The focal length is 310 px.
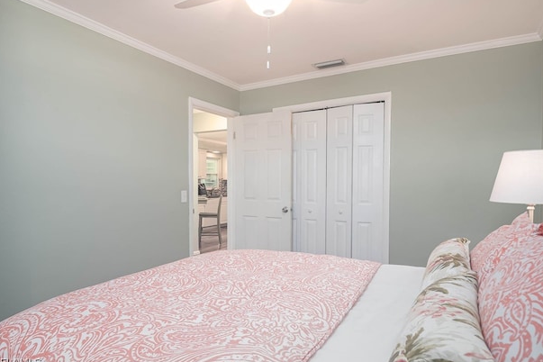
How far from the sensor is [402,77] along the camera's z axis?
10.4 feet

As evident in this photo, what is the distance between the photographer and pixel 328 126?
361 cm

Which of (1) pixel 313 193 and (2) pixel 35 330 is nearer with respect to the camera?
(2) pixel 35 330

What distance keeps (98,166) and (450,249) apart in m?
2.49

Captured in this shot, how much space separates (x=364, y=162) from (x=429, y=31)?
1346mm

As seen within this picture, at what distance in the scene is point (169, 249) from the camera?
3.10 m

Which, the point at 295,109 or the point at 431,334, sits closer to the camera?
the point at 431,334

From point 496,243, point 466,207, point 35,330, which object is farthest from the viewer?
point 466,207

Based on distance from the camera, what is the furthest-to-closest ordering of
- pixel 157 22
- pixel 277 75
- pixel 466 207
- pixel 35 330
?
pixel 277 75, pixel 466 207, pixel 157 22, pixel 35 330

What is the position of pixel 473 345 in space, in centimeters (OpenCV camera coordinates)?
(43, 35, 66)

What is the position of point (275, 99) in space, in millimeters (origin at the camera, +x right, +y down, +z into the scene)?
(44, -1027, 3899)

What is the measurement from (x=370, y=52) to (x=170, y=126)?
211 cm

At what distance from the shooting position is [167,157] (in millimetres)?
3071

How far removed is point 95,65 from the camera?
2443 millimetres

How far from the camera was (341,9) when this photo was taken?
2.24 m

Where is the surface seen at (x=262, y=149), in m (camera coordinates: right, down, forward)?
(-0.11, -0.38, 3.80)

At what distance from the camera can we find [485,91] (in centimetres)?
286

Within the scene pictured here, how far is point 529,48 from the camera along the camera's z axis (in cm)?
271

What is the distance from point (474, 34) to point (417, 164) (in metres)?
1.20

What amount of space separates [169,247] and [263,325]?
2311mm

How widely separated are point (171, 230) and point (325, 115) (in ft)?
7.00

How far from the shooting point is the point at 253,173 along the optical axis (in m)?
3.88

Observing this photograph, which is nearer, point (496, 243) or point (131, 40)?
point (496, 243)
